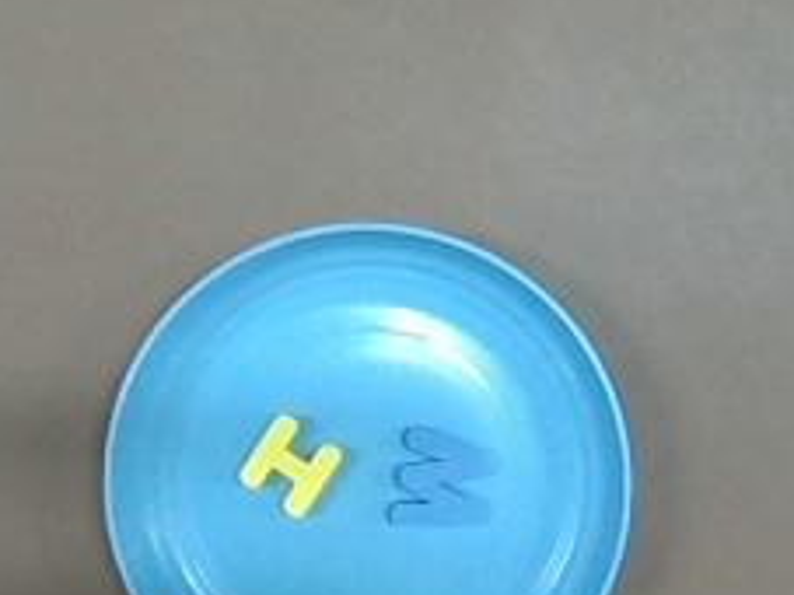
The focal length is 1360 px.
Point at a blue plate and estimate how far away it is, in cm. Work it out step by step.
Location: (372, 449)
Edges: (106, 484), (631, 484)
Size in the image = 631 - 106 = 525 px
Actual size ≈ 19.7 cm
Depth = focal length · actual size / size in the image = 1360 · 19.7 / 525 = 51.0 cm
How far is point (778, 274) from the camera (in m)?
0.52
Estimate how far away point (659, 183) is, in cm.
51.7
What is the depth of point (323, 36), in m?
0.52
